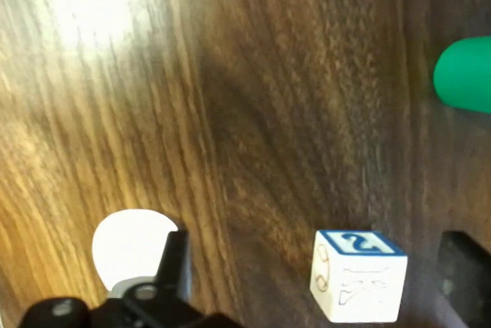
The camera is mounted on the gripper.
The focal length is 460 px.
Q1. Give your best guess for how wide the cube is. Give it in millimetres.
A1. 40 mm

